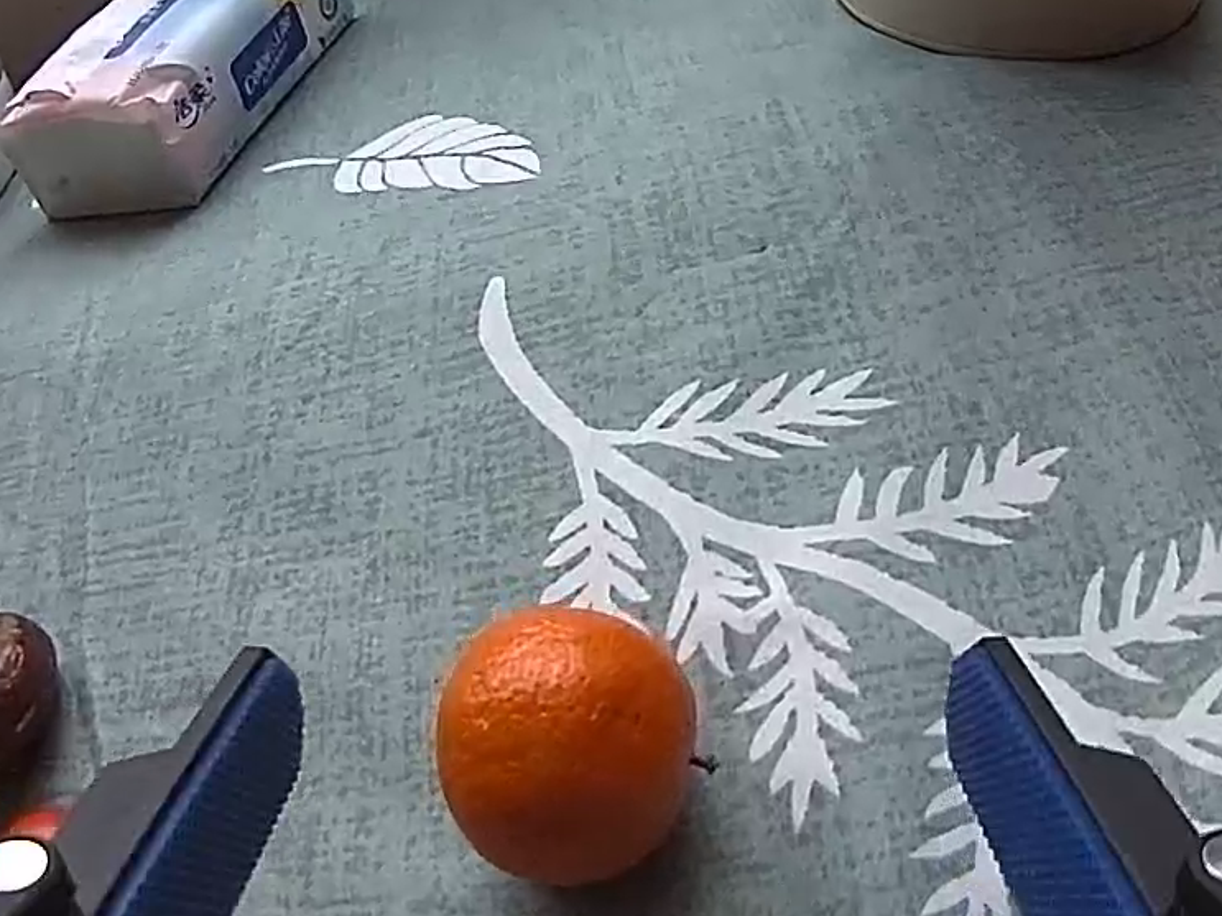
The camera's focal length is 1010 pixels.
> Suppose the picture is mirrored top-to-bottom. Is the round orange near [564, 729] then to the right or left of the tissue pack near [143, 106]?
Right.
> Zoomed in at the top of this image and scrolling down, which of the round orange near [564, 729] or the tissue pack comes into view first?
The tissue pack.
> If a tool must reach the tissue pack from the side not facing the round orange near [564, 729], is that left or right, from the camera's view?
Left.
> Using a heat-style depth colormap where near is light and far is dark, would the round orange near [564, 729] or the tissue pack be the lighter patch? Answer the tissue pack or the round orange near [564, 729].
The round orange.
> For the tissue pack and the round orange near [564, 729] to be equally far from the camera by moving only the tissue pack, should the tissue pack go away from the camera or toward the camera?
Toward the camera.
